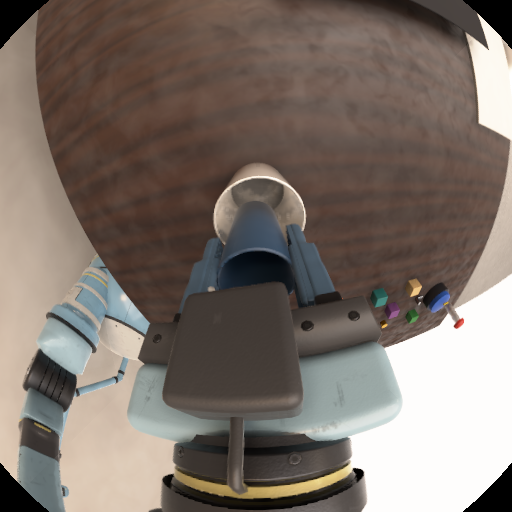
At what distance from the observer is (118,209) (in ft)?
0.824

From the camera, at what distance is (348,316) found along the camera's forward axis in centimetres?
6.4

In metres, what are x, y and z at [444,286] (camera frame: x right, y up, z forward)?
(0.508, -0.082, 0.358)

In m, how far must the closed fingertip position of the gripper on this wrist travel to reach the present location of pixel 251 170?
0.073

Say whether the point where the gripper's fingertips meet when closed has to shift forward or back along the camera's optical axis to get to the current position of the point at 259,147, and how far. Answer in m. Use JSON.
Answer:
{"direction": "forward", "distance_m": 0.055}

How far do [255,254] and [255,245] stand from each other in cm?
7.2

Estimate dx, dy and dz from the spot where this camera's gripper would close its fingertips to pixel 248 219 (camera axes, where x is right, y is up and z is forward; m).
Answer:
(-0.005, 0.019, -0.013)

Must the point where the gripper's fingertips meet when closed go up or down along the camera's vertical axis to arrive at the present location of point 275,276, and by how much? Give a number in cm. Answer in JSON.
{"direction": "down", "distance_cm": 2.4}

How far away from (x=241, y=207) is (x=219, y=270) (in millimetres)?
82

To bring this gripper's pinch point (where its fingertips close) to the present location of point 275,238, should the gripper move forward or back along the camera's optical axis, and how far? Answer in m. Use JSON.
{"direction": "back", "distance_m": 0.033}

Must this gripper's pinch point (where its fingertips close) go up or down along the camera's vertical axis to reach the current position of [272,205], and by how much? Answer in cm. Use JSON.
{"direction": "up", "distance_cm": 5.7}

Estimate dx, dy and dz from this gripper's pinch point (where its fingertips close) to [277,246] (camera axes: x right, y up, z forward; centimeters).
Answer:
(1.3, -0.3, -4.1)

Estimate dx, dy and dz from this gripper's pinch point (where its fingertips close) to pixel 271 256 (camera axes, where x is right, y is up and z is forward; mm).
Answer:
(14, -9, 15)

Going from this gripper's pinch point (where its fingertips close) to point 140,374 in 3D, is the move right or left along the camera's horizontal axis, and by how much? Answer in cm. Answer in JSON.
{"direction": "left", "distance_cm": 4.4}

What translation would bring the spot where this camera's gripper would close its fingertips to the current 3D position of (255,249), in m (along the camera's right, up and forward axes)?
(0.000, -0.005, -0.049)

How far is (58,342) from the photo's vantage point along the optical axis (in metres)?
0.276

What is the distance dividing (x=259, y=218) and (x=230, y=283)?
0.172 ft

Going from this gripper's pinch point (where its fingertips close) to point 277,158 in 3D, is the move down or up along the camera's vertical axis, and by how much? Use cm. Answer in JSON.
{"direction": "up", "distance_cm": 11.1}

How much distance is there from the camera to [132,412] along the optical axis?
4.4cm

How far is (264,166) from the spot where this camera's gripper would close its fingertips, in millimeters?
97
